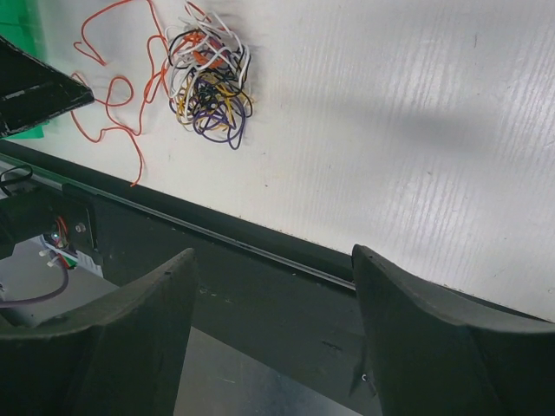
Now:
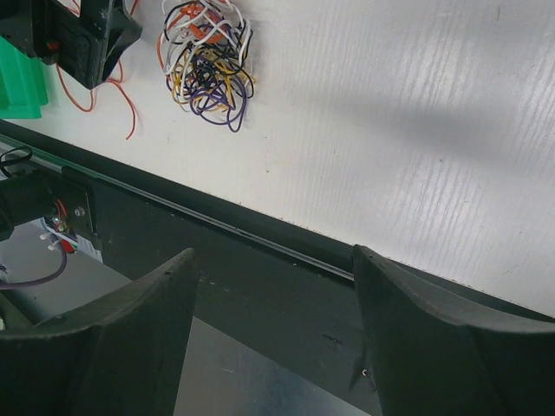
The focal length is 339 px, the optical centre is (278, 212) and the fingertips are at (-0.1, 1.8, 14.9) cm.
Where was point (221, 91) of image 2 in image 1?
[222, 112]
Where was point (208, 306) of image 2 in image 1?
[209, 317]
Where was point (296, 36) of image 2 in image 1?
[291, 60]
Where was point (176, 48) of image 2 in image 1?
[179, 72]
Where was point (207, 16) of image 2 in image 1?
[208, 42]
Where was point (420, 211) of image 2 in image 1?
[411, 221]
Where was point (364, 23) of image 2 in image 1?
[355, 49]
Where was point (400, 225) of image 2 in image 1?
[393, 235]
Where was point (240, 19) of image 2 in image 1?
[239, 45]
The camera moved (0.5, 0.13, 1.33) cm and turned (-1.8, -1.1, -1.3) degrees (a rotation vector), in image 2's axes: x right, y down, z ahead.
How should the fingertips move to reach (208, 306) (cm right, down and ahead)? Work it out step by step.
Same point in image 1: (209, 317)
Lens distortion: small
With the camera's turn undone = (209, 317) rotated by (1.8, 1.1, 1.3) degrees = (214, 304)
Disparity in x = 214 − 208 = 6 px, too small to triangulate
Depth ≈ 38.8 cm
Right of the camera = (x − centre x) × depth ÷ focal length = (208 − 278) × 38.8 ÷ 339 = -8.0 cm
Down from the camera = (y − centre y) × depth ÷ focal length = (306 − 212) × 38.8 ÷ 339 = 10.8 cm
From the fingertips = (right, down, depth) − fingertips = (-8.0, 10.8, 38.8) − (-0.1, 1.8, 14.9) = (-7.9, 9.0, 23.9) cm
Between the fingers? no
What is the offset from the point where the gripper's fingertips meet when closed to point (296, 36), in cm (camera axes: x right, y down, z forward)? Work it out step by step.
Same point in image 1: (291, 60)
Lens distortion: small
With the camera's turn undone = (291, 60) rotated by (1.8, 1.1, 1.3) degrees = (301, 47)
Disparity in y = 47 − 36 = 11 px
Pixels from centre = 47 − 212 = -165 px
Depth = (focal length × move down − pixels from centre × move ahead) ÷ disparity = (339 × 0.13 − (-165) × 1.33) ÷ 11 = (44.07 − (-219.45)) ÷ 11 = 263.52 ÷ 11 = 24.0 cm
Right of the camera = (x − centre x) × depth ÷ focal length = (296 − 278) × 24.0 ÷ 339 = 1.3 cm
Down from the camera = (y − centre y) × depth ÷ focal length = (36 − 212) × 24.0 ÷ 339 = -12.5 cm
From the fingertips = (right, down, depth) − fingertips = (1.3, -12.5, 24.0) − (-0.1, 1.8, 14.9) = (1.4, -14.3, 9.1) cm
Between the fingers? no
